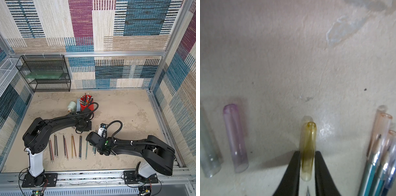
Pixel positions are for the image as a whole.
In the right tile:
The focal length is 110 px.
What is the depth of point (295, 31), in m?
0.074
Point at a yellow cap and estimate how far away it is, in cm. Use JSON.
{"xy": [308, 135], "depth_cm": 8.9}
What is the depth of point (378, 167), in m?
0.112
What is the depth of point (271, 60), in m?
0.076
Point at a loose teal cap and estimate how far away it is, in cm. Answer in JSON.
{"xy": [201, 142], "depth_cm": 7.9}
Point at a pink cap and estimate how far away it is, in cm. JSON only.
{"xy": [235, 137], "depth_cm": 7.9}
